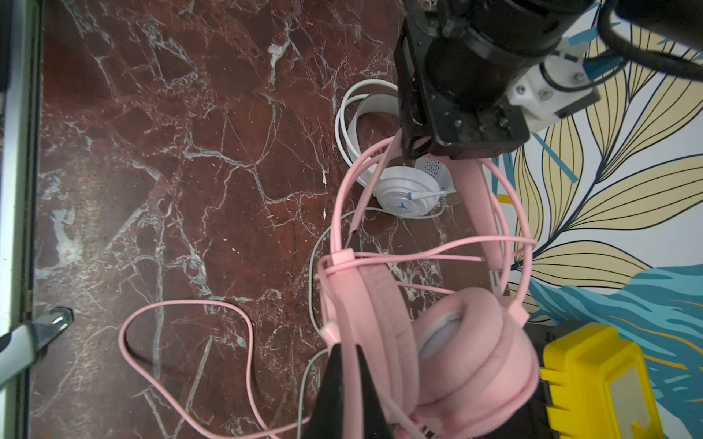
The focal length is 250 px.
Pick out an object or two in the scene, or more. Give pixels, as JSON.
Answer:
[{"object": "white cable", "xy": [310, 289]}, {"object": "pink cable", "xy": [190, 302]}]

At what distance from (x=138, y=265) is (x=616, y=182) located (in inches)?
27.30

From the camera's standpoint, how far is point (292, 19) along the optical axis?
40.9cm

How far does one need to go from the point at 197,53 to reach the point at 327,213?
0.27 m

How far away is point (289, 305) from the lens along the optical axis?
32.5cm

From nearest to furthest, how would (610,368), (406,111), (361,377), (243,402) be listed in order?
(361,377), (406,111), (243,402), (610,368)

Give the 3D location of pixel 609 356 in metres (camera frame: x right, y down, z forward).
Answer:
(0.341, 0.172, 0.319)

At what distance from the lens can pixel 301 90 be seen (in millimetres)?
391

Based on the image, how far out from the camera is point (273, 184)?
1.131 ft

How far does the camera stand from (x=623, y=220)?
15.93 inches

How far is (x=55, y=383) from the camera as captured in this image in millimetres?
222

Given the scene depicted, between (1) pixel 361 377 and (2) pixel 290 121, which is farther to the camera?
(2) pixel 290 121

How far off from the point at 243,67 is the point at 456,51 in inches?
12.73

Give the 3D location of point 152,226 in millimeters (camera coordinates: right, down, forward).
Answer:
(-213, 13, 275)

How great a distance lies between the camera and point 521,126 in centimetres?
15.9

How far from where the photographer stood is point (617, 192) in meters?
0.41

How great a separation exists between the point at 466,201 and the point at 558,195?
0.39 m

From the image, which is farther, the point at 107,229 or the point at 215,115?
the point at 215,115
